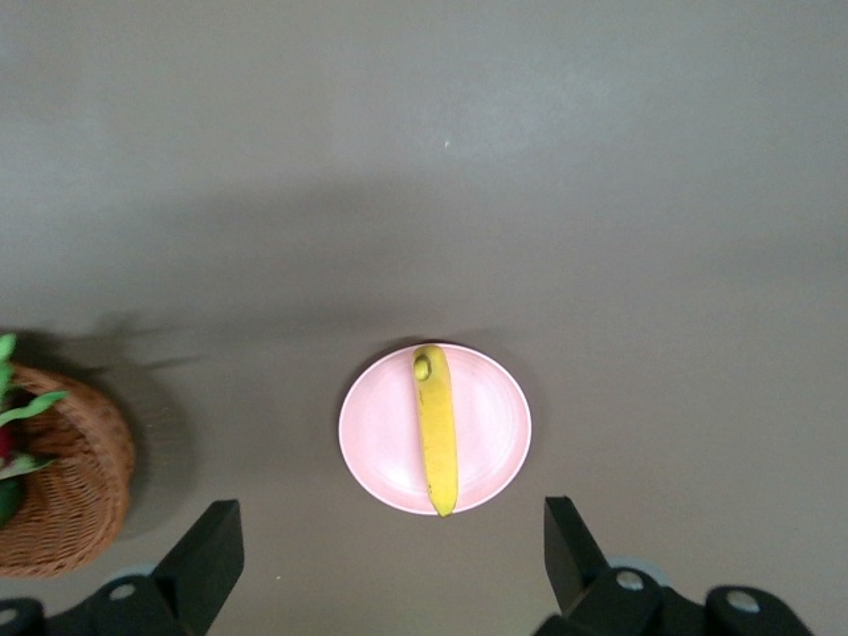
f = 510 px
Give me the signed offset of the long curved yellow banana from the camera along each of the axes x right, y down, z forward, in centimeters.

[0.4, 4.8, 49.2]

